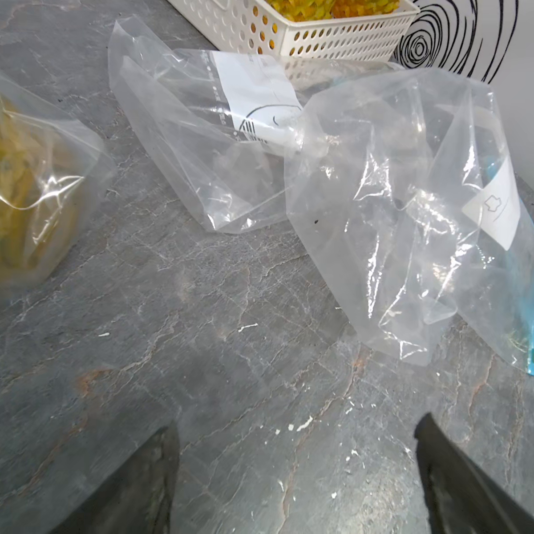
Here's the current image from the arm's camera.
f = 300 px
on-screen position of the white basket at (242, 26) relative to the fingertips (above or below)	above
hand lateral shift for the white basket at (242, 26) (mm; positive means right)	-58
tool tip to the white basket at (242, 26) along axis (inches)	14
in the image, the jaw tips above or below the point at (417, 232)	below
